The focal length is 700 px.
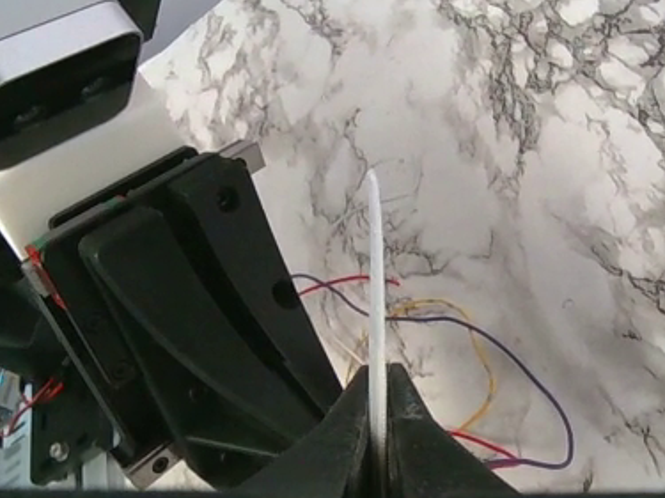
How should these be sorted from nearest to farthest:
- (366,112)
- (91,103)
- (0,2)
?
(0,2), (91,103), (366,112)

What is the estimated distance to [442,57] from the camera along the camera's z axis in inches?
16.74

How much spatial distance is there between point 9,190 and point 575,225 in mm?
233

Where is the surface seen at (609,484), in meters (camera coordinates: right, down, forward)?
(0.106, 0.090, 0.252)

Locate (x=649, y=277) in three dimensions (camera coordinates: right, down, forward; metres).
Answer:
(0.133, 0.012, 0.282)

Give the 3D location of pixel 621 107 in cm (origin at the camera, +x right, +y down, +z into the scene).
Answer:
(14.0, -6.9, 33.1)

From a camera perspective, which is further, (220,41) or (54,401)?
(220,41)

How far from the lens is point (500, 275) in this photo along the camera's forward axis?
327mm

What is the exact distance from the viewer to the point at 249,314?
20.2 centimetres

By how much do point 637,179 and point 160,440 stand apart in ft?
0.752

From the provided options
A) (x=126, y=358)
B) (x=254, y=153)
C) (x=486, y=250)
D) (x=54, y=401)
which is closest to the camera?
(x=126, y=358)

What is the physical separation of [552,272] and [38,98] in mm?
224

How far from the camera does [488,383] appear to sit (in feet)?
0.996

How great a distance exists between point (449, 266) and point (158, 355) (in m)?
0.180

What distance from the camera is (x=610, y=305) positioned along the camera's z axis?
0.939 ft

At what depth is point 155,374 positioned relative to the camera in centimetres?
21.0

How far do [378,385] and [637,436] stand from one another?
17.3cm

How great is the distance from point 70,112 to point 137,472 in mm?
116

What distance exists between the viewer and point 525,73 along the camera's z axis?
37.8 centimetres

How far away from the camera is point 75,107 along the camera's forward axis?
184mm

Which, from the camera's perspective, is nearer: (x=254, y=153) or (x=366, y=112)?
(x=254, y=153)

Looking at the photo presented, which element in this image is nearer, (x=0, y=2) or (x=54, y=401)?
(x=0, y=2)

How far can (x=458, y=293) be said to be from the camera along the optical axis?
0.337 m
